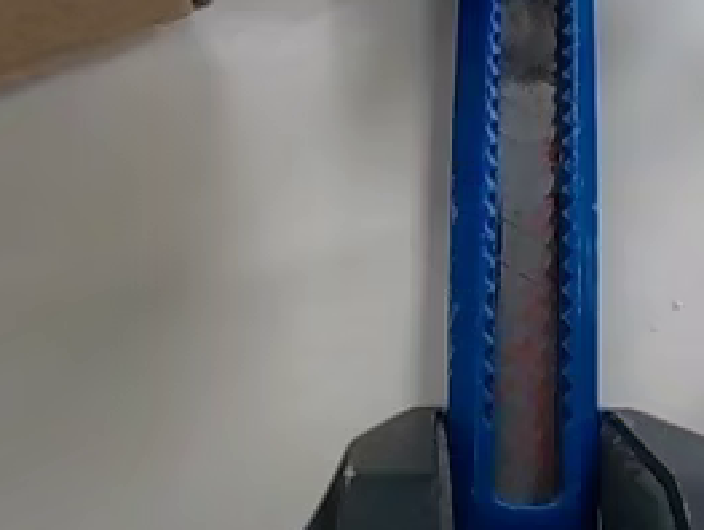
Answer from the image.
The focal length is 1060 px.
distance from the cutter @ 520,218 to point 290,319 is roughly 3 cm
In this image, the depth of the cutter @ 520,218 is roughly 12 cm.
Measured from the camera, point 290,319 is 12 cm away.
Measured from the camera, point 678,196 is 13 cm away.
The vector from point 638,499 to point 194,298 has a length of 6 cm.
